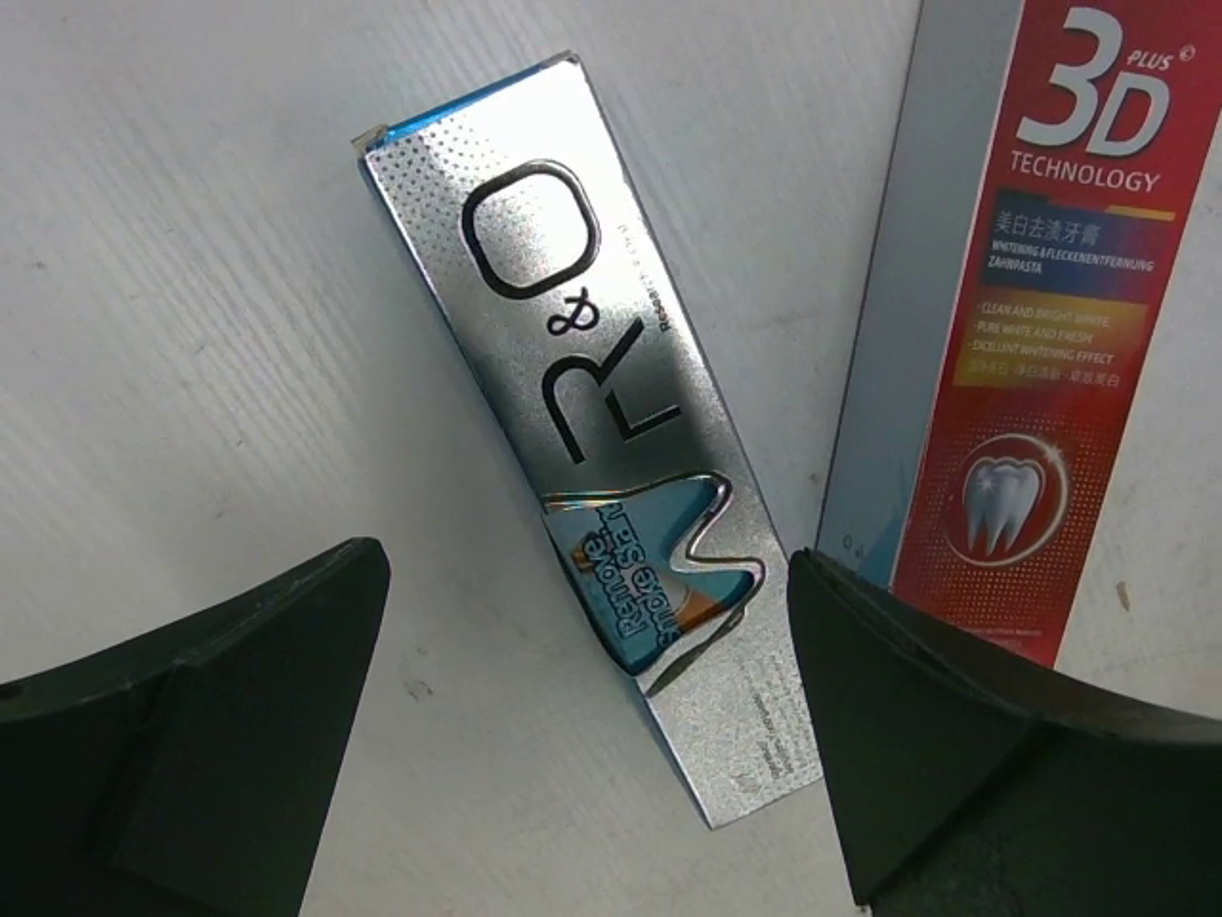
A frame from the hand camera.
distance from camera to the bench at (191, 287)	177 millimeters
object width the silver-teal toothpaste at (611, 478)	45 millimeters
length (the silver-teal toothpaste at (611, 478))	183 millimeters
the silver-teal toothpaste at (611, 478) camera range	166 millimeters
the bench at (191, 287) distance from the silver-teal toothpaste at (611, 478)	110 millimeters
